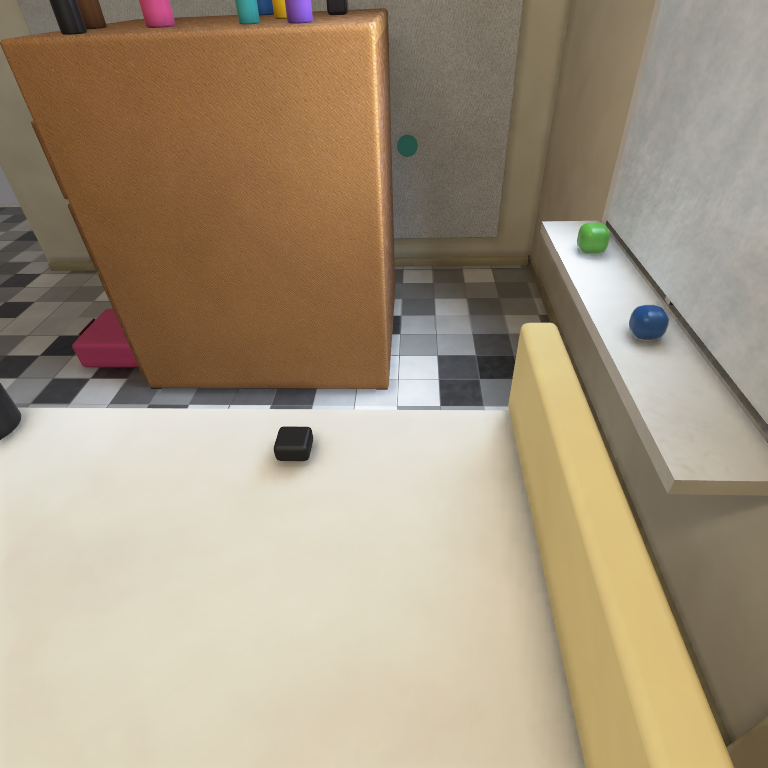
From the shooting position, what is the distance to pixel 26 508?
66.5 cm

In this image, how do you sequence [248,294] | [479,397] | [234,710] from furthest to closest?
[479,397], [248,294], [234,710]

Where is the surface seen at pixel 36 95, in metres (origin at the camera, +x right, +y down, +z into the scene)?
(-1.050, -0.871, 1.495)

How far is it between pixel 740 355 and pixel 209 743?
3.748 feet

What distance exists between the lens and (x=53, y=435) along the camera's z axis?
30.43 inches

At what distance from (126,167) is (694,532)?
198.6 centimetres

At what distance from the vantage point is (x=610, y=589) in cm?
38.4

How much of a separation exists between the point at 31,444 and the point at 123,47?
124.8 cm

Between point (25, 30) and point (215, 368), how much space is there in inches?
78.39

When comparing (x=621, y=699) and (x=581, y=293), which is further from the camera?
(x=581, y=293)

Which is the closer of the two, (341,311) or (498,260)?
(341,311)

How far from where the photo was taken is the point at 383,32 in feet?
5.733

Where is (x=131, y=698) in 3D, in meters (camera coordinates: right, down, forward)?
(-0.245, 0.306, 0.481)

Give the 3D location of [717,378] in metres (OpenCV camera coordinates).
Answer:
(0.748, -0.012, 1.111)

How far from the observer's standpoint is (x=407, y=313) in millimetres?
2654

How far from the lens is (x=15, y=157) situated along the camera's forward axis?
2.825 metres

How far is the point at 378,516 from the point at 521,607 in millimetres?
198

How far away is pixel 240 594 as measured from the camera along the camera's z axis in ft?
1.835

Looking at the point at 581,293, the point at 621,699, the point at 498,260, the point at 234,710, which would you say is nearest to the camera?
the point at 621,699

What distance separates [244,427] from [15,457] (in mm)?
337

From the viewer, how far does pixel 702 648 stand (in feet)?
3.982

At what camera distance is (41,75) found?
1.461m
